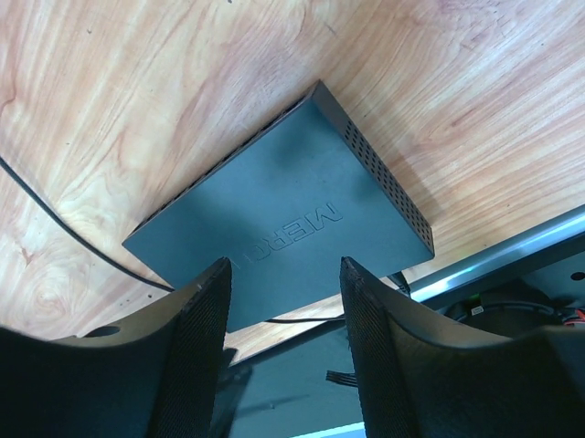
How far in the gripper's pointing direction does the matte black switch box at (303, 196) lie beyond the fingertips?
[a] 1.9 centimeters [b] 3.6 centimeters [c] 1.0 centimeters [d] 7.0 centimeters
b
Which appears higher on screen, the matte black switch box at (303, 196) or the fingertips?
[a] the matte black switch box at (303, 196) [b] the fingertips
a
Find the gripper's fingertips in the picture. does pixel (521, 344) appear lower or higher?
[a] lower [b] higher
a
